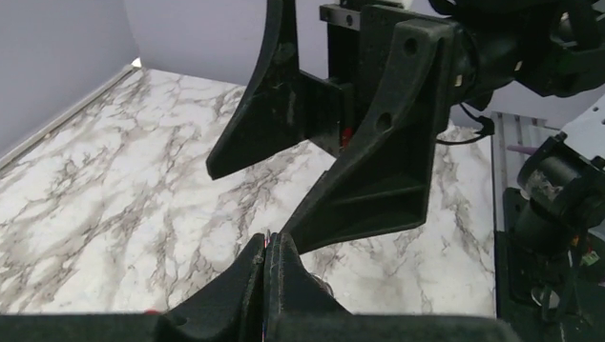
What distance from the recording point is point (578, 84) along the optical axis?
26.6 cm

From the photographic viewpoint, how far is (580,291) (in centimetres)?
47.9

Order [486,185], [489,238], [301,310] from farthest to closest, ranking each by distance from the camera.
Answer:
[486,185] → [489,238] → [301,310]

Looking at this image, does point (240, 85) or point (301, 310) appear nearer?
point (301, 310)

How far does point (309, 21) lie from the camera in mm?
765

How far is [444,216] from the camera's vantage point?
0.570 metres

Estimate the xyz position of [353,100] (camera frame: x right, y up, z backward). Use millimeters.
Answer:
(30, 42, -253)

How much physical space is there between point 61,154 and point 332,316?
0.722m

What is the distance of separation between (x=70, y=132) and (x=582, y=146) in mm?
729

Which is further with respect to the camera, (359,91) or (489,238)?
(489,238)

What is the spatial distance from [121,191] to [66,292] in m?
0.170

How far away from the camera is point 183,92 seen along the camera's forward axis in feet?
2.632

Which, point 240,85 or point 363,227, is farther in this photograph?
point 240,85

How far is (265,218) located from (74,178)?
0.975 feet

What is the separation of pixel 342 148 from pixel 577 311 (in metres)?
0.375

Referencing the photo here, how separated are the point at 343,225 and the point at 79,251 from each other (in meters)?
0.421

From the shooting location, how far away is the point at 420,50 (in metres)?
0.171

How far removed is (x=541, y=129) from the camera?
0.742 m

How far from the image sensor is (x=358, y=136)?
7.59 inches

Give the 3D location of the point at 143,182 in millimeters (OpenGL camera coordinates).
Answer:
(-234, -17, -599)

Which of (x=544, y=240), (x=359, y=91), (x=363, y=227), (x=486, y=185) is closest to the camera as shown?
(x=363, y=227)

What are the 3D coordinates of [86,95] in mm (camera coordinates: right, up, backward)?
(-418, 145, -788)

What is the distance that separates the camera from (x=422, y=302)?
46.4 cm
